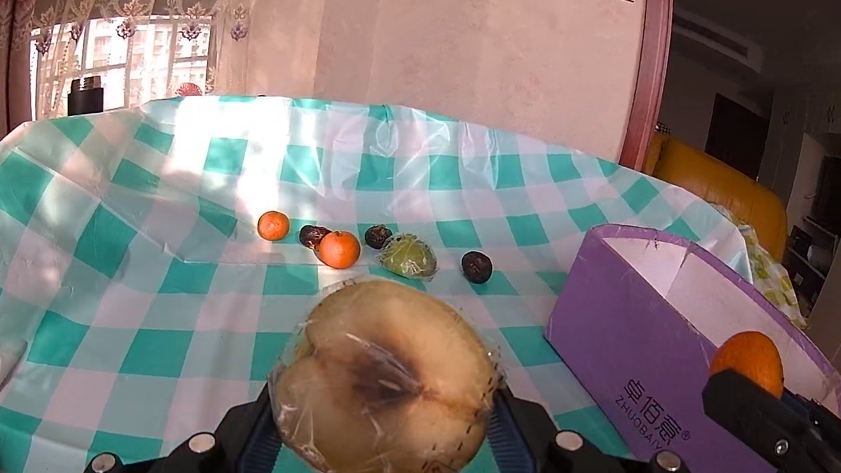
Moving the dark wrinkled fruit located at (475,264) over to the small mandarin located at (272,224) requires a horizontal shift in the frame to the left.
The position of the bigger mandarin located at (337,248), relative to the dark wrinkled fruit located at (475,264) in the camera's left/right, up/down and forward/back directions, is 153 millimeters to the left, 16 millimeters up and 18 millimeters back.
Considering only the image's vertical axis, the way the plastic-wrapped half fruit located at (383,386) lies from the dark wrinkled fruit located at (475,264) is down.
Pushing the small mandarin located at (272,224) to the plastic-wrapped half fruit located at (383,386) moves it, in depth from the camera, closer
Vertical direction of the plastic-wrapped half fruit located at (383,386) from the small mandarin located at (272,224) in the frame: down
